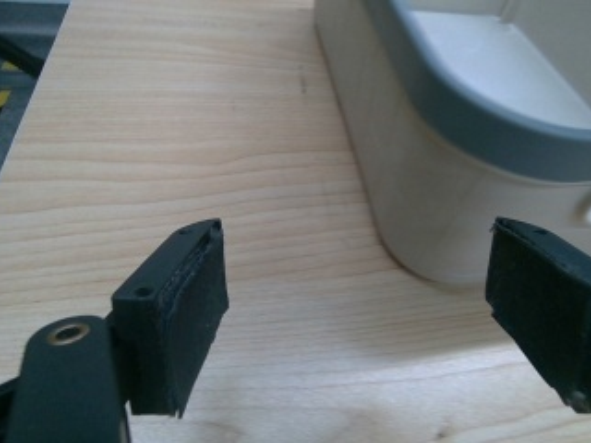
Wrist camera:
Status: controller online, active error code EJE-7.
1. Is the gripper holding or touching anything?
No, the gripper's fingers are open and nothing is between them.
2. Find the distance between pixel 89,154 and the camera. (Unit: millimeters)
201 millimeters
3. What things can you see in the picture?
I can see a pale tub with a grey rim, a light wooden surface and two black gripper fingers.
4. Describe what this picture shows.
The picture looks down past a gripper's two open black fingers at a light wood-grain surface, with a pale, grey-rimmed container standing at the upper right.
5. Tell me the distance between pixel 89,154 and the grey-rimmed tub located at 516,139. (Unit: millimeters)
188 millimeters
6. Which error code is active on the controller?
The active error code is EJE-7.
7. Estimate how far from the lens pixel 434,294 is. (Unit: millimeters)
167 millimeters
